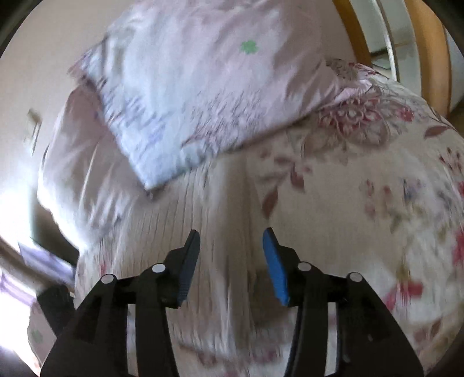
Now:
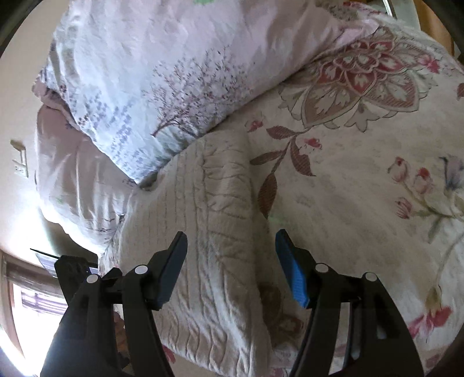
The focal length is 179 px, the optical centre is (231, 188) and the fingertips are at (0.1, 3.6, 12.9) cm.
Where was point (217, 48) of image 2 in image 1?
[250, 90]
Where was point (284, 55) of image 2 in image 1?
[295, 104]
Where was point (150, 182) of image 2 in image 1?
[160, 188]
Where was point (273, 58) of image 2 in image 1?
[287, 105]
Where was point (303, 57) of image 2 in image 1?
[308, 108]
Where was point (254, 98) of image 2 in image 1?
[267, 134]
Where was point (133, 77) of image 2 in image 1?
[179, 93]
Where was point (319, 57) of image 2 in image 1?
[320, 109]
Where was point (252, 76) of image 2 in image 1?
[270, 117]
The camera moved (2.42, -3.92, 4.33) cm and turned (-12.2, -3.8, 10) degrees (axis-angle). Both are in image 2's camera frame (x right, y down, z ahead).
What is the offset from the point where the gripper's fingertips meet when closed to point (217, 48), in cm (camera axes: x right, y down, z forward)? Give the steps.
In image 1: (250, 90)
Lens distortion: too large to triangulate
Depth ≈ 12.9 cm
Right of the camera ≈ -1.3 cm
Down from the camera ≈ -13.2 cm
Offset = (right, down, depth) − fingertips = (-1.3, -13.2, 12.9) − (0.1, 3.6, 12.9) = (-1.4, -16.8, 0.0) cm
Is that point where the fingertips would close? no
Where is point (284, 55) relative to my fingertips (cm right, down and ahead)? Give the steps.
In image 1: (295, 104)
Lens distortion: too large to triangulate
Depth ≈ 13.4 cm
Right of the camera ≈ 5.2 cm
Down from the camera ≈ -13.0 cm
Offset = (right, down, depth) − fingertips = (5.2, -13.0, 13.4) − (0.1, 3.6, 12.9) = (5.1, -16.6, 0.5) cm
Is that point where the fingertips would close? no
